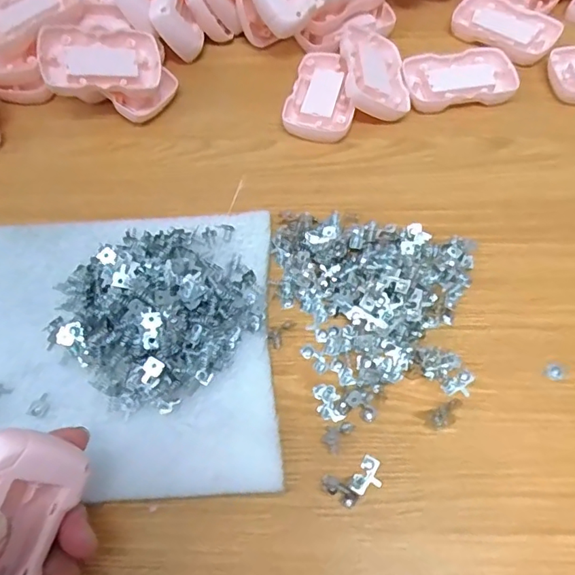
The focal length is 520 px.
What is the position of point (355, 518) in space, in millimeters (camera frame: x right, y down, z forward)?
(36, 123, 281)

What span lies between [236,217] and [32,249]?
0.479 ft

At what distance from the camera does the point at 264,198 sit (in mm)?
395

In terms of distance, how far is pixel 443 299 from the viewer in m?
0.337

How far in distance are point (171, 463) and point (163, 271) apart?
117 mm

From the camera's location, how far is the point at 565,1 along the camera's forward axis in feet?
1.604

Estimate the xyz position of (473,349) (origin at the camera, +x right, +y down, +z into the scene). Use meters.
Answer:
(0.115, 0.038, 0.326)

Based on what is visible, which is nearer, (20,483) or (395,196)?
(20,483)

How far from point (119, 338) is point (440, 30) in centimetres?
41.1

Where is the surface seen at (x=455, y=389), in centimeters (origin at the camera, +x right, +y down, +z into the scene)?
(9.9, 6.0, 31.1)

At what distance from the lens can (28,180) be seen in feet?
1.366

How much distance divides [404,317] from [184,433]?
0.483 ft

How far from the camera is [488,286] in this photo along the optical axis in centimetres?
34.9

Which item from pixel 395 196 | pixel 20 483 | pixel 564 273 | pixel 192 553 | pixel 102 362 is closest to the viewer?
pixel 20 483

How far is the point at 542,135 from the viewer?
16.28 inches

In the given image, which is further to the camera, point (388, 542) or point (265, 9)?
point (265, 9)

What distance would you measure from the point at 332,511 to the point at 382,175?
0.800 feet

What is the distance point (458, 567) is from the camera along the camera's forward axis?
0.886 ft

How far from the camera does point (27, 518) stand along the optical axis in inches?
9.71

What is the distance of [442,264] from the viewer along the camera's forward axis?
13.56 inches

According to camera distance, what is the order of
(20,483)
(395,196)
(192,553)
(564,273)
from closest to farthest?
(20,483), (192,553), (564,273), (395,196)

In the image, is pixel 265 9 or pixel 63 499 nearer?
pixel 63 499

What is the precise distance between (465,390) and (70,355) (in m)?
0.240
